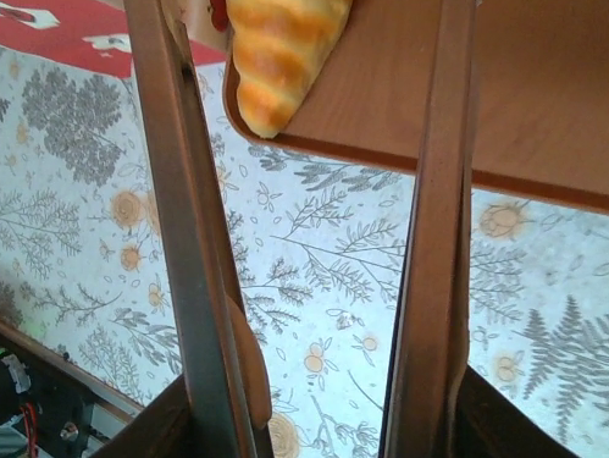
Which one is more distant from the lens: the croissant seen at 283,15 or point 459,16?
The croissant seen at 283,15
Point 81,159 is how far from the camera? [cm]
39.3 centimetres
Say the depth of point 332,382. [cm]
30.5 centimetres
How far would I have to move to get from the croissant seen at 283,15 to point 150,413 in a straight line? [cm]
22.9 centimetres
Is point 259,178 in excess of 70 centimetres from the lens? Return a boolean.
False
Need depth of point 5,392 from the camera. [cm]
41.0 centimetres
